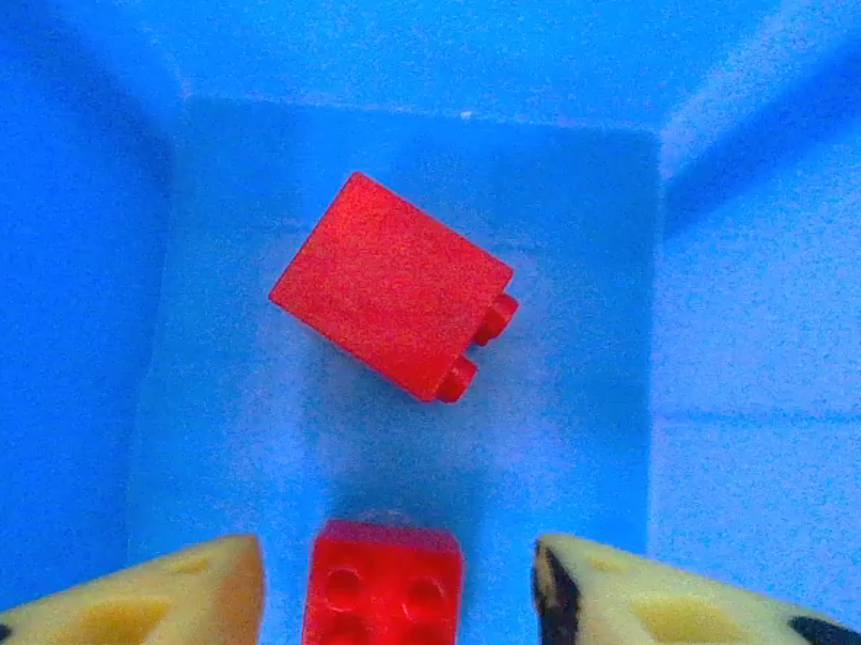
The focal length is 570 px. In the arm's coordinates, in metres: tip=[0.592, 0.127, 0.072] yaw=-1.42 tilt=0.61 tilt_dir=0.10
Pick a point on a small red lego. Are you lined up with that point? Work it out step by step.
Small red lego: pixel (383, 586)
Spot straight below the gripper: (392, 534)
Offset right in the image ≈ -0.002 m
Offset up in the image ≈ -0.011 m
Image right, in the arm's axes = (cos(yaw), sin(yaw)) = (cos(-1.42), sin(-1.42)) = (0.150, -0.989)
Image up, in the arm's axes = (-sin(yaw), cos(yaw)) = (0.989, 0.150)
Move = offset right × image right + offset up × image up = -0.002 × (0.150, -0.989) + (-0.011) × (0.989, 0.150) = (-0.011, 0.000) m
Goal = tip + move = (0.592, 0.127) + (-0.011, 0.000) = (0.581, 0.127) m
Length of the move = √((-0.011)² + 0.000²) = 0.011 m
Lined up (within 0.02 m)? 0.011 < 0.02, so yes
